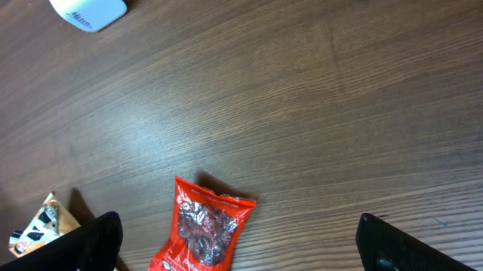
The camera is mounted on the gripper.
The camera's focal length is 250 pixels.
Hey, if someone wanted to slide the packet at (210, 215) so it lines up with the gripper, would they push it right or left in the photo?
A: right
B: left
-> A: right
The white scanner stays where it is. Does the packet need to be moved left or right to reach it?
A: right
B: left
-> B: left
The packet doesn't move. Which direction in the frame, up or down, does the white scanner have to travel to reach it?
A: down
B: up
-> A: down
